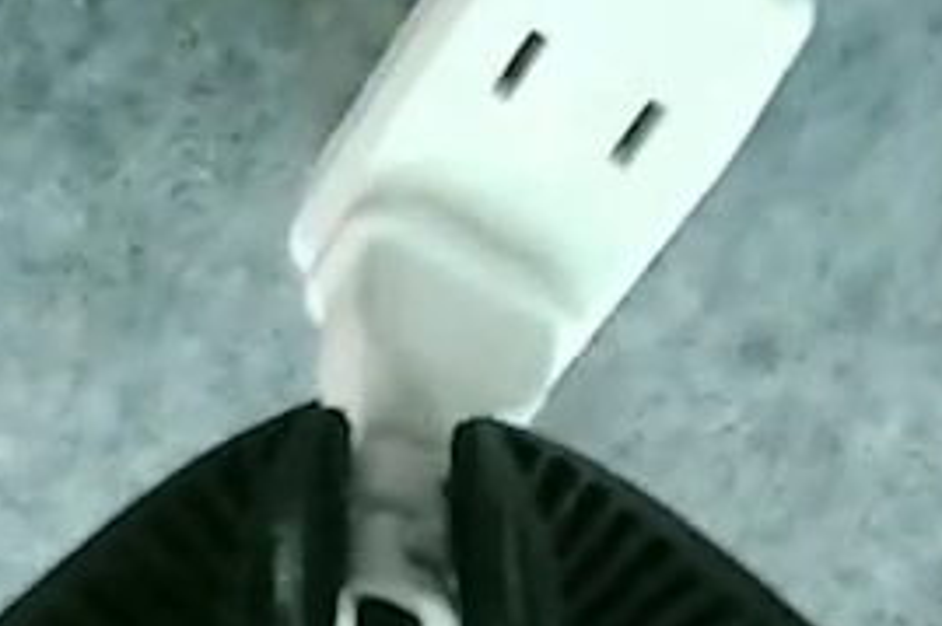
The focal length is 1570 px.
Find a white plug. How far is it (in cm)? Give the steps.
Position in the image: (614, 19)
Opposite edges: (388, 53), (663, 245)
Apparent size = sqrt((663 - 388)**2 + (245 - 53)**2) = 335 px
True size ~ 2.8 cm
Depth = focal length * true size / apparent size = 1570 * 2.8 / 335 = 13.1 cm
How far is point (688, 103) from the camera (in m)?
0.13
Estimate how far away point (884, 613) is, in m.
0.18
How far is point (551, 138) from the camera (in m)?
0.13
